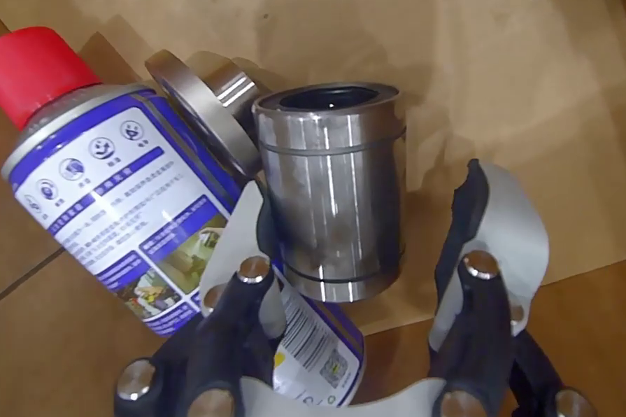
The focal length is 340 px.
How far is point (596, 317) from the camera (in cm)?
13.9
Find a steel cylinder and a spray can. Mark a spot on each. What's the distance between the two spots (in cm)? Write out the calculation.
Steel cylinder: pixel (329, 192), depth ≈ 9.6 cm
Spray can: pixel (118, 192), depth ≈ 10.6 cm
Difference across the image ≈ 6.8 cm
Depth difference = 10.6 - 9.6 = 1.0 cm
Straight-line distance = sqrt(difference across the image^2 + depth difference^2) = sqrt(6.8^2 + 1.0^2) = 6.9 cm
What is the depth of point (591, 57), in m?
0.116
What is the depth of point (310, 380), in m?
0.139
